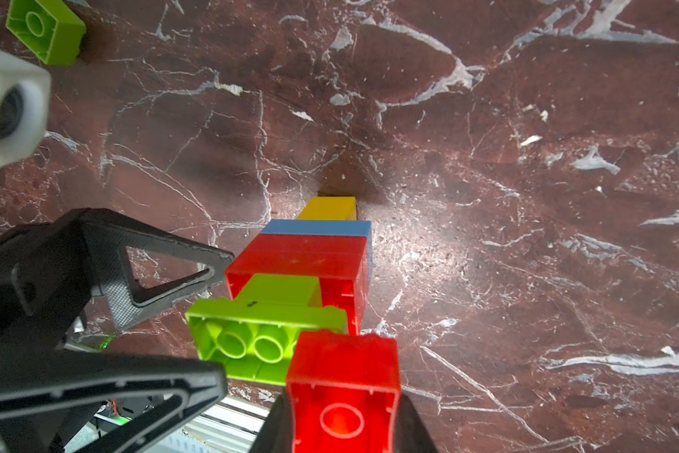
Q: Is the loose green brick at pixel column 44, row 21 to the gripper's left or to its right?
A: Left
Q: How far is the small red brick at pixel column 344, row 382 from where the fingertips are?
A: ~1.4 cm
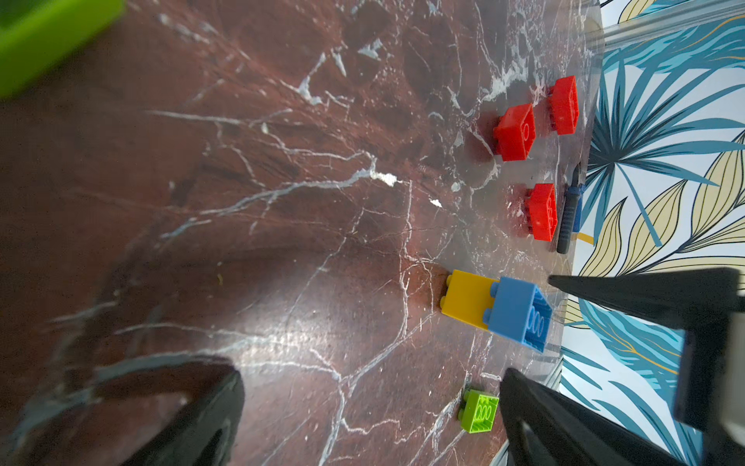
Q: Is the yellow-orange brick at pixel column 468, row 298 to the gripper's left or to its right?
A: Right
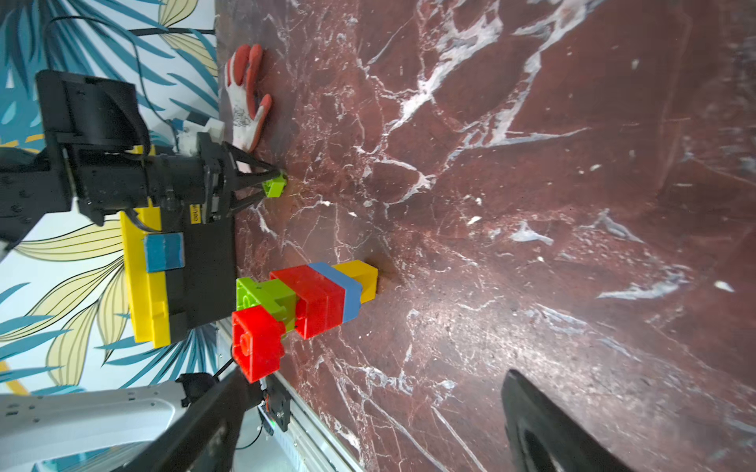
Q: Is the loose lime green lego brick at pixel column 275, row 186 to the gripper's left or to its right?
A: Left
